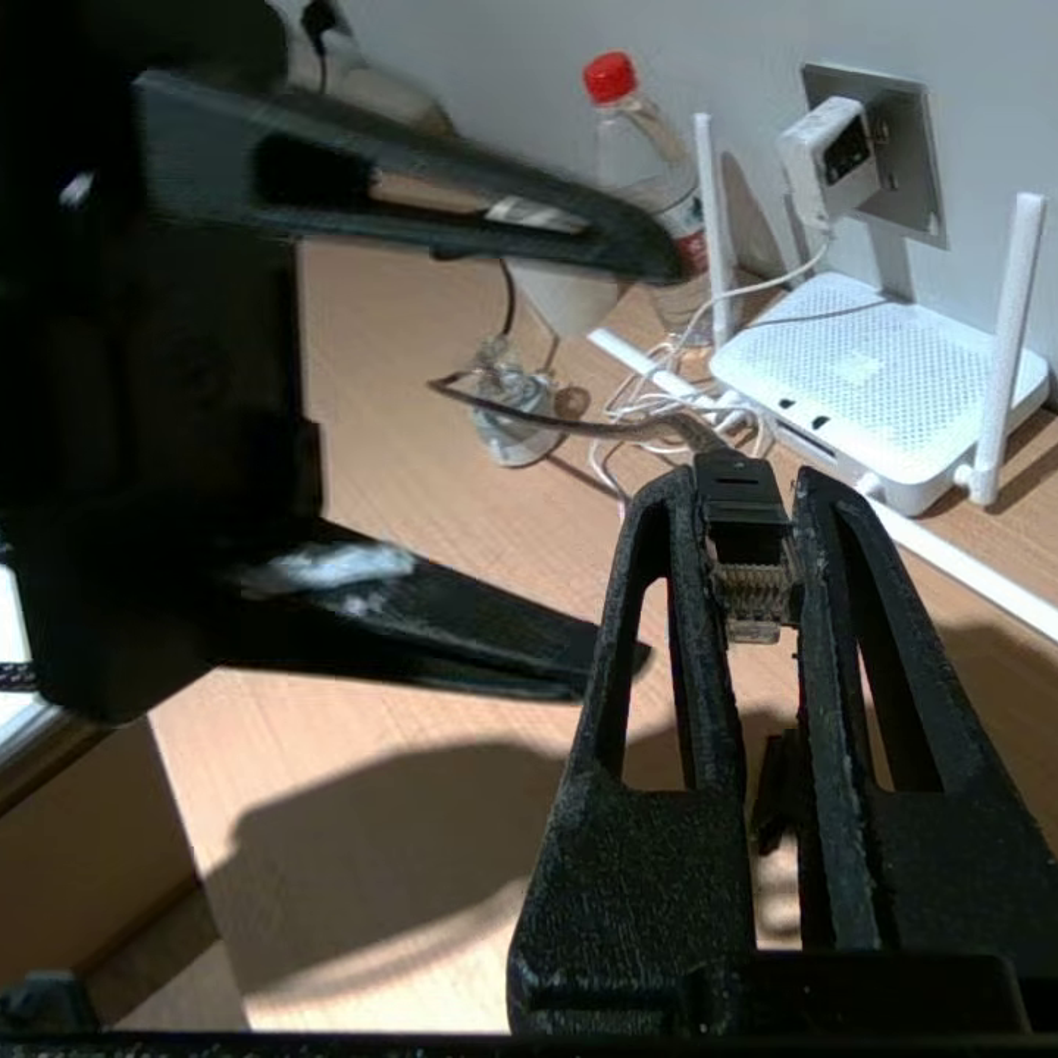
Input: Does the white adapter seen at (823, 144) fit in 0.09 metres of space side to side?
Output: Yes.
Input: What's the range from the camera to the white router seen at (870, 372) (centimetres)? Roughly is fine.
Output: 59 centimetres.
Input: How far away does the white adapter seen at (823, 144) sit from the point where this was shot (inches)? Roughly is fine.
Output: 21 inches.
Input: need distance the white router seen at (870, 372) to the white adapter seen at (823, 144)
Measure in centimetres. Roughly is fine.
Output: 14 centimetres.
